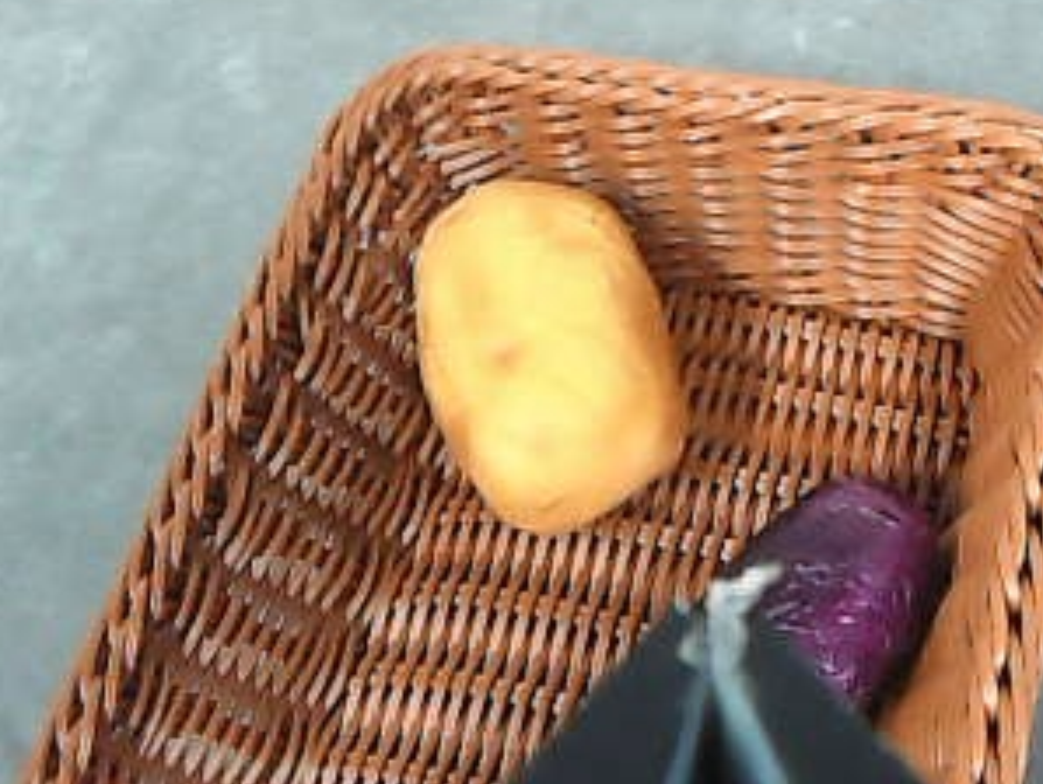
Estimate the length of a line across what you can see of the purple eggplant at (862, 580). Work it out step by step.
True span ≈ 3.8 cm
Edge pixels: (793, 511), (922, 640)
Apparent span = sqrt((922 - 793)^2 + (640 - 511)^2) = 182 px
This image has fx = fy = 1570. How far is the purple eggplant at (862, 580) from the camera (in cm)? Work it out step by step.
Distance from the camera = focal length * true span / apparent span = 1570 * 3.8 / 182 = 32.8 cm
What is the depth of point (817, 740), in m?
0.102
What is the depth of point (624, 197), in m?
0.393
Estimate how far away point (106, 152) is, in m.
0.474
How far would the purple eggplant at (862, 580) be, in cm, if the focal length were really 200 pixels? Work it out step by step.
Distance from the camera = focal length * true span / apparent span = 200 * 3.8 / 182 = 4.2 cm
